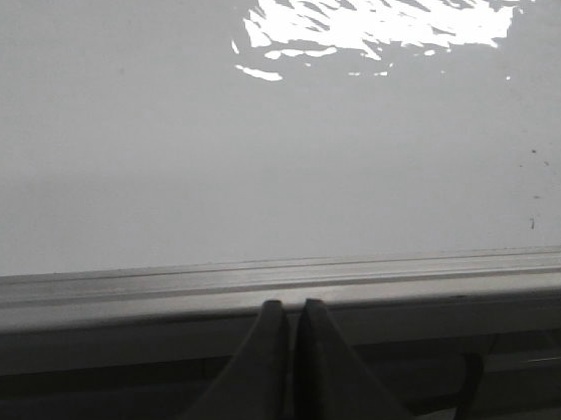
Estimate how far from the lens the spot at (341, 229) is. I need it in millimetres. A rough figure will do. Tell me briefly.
The depth of the spot at (341, 229) is 189 millimetres.
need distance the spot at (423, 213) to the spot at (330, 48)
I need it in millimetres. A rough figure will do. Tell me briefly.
The straight-line distance between the spot at (423, 213) and the spot at (330, 48) is 76 millimetres.
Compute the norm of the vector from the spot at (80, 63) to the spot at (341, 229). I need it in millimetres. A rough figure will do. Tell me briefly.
The spot at (80, 63) and the spot at (341, 229) sit about 115 millimetres from each other.
